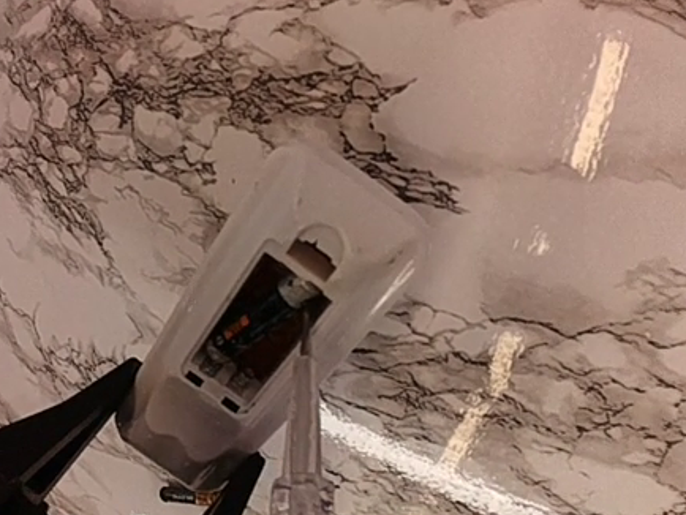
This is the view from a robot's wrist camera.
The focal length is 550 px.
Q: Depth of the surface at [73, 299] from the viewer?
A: 32 cm
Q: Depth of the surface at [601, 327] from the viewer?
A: 20 cm
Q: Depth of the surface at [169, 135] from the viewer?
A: 27 cm
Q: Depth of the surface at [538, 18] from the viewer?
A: 20 cm
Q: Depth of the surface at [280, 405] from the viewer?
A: 16 cm
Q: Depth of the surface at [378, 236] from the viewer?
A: 13 cm
